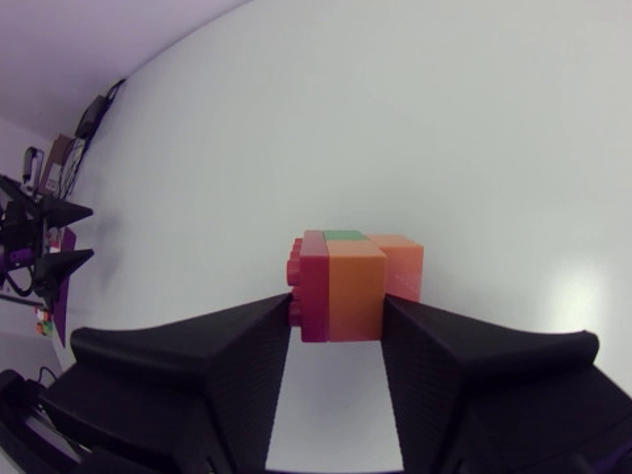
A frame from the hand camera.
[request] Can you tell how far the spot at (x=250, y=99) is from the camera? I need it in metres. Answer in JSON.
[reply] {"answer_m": 0.330}
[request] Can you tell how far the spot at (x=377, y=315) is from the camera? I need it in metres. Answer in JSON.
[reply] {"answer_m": 0.100}
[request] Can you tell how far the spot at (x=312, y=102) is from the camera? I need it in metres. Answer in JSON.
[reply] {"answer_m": 0.276}
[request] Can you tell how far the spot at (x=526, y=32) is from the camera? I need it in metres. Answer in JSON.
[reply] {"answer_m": 0.172}
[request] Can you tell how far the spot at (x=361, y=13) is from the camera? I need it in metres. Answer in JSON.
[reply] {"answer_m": 0.276}
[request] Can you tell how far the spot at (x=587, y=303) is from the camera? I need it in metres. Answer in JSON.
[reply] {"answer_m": 0.126}
